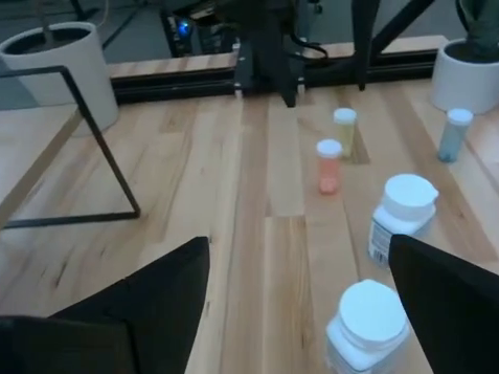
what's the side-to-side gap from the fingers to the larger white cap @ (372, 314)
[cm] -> right: 5.3 cm
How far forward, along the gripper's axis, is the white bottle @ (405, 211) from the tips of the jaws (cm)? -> roughly 15.1 cm
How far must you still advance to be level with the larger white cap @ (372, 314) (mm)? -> roughly 69 mm
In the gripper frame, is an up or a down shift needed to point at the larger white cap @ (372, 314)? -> down
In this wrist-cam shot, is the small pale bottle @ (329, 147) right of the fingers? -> yep
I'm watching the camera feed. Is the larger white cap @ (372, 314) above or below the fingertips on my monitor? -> below
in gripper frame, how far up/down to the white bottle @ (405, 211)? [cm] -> down: 5.0 cm
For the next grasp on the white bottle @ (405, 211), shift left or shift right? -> right
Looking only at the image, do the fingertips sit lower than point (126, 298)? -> nope
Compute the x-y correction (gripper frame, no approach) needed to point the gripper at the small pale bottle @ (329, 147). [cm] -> right: 5.4 cm, then down: 2.3 cm
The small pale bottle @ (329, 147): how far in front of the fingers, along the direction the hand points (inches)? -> roughly 10.3 in
